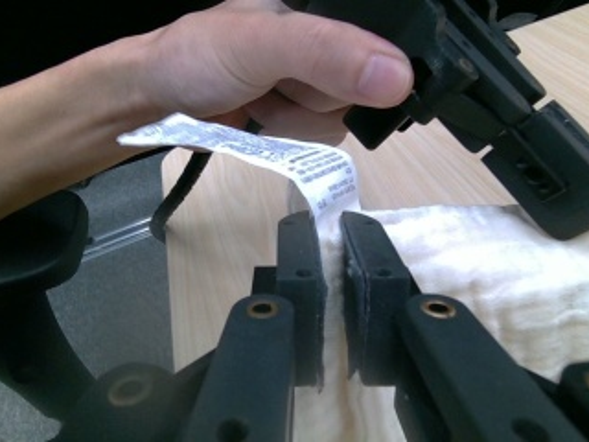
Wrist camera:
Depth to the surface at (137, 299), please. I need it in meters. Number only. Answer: 1.146
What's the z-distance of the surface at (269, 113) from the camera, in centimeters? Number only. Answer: 18.3
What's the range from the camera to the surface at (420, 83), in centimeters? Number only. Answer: 13.5
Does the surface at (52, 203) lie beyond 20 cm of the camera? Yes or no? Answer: Yes.
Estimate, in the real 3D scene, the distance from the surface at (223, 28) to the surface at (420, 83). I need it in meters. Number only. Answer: 0.074
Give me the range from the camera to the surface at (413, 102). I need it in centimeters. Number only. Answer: 13.7
